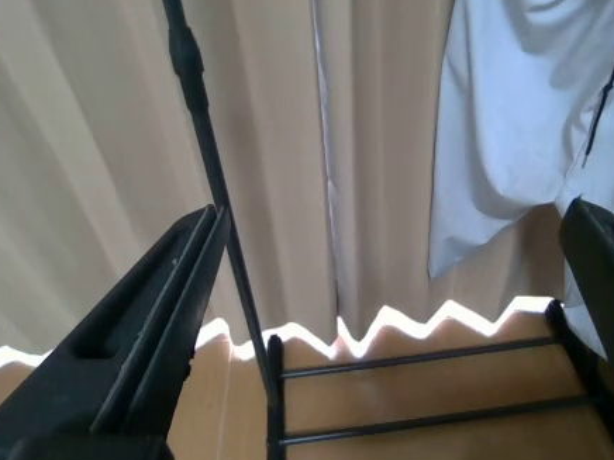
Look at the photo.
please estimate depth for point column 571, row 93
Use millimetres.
725 mm
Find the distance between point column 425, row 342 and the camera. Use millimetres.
1195 mm
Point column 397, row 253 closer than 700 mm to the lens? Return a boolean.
false
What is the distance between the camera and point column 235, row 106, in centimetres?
83.1 cm
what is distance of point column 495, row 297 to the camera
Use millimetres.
1136 mm
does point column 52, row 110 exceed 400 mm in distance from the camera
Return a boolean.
true
